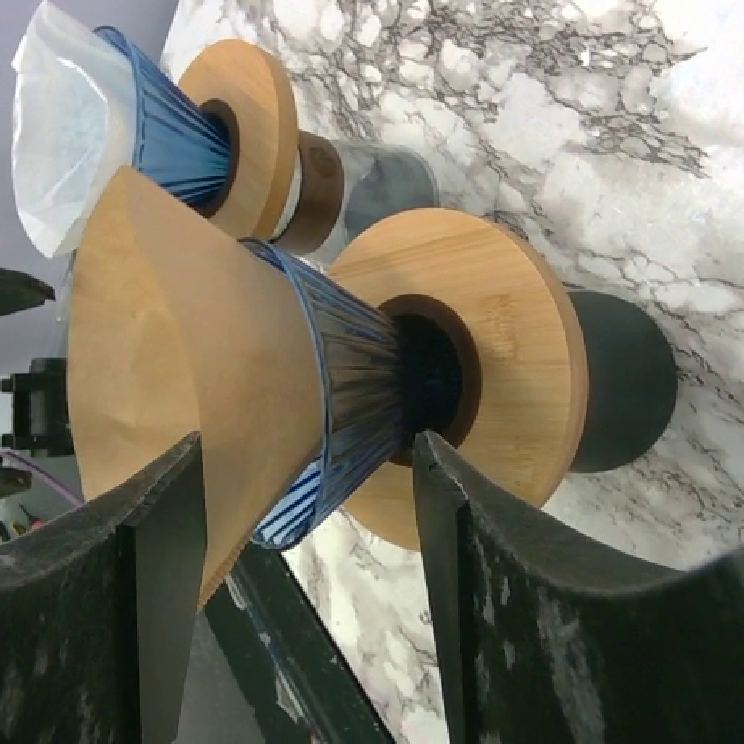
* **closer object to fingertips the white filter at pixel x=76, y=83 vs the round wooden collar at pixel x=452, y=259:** The round wooden collar.
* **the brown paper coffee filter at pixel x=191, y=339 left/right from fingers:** Left: 3 cm.
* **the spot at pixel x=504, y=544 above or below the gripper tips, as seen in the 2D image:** Below.
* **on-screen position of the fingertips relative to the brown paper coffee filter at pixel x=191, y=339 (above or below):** Below.
